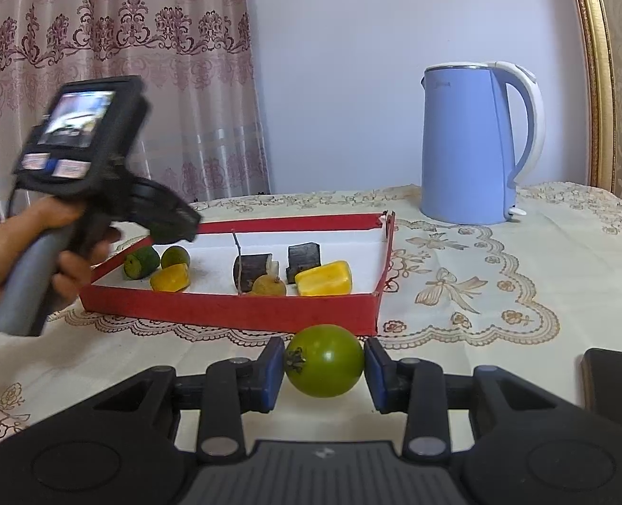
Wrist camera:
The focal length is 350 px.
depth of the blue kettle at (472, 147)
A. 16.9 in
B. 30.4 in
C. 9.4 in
A. 16.9 in

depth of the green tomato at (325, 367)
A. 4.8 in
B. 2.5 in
A. 4.8 in

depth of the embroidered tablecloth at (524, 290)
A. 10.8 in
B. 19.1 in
A. 10.8 in

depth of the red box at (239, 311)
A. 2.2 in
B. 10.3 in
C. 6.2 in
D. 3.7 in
B. 10.3 in

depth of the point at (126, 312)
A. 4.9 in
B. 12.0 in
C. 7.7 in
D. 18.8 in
B. 12.0 in

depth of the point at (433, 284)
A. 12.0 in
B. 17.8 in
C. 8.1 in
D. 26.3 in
A. 12.0 in

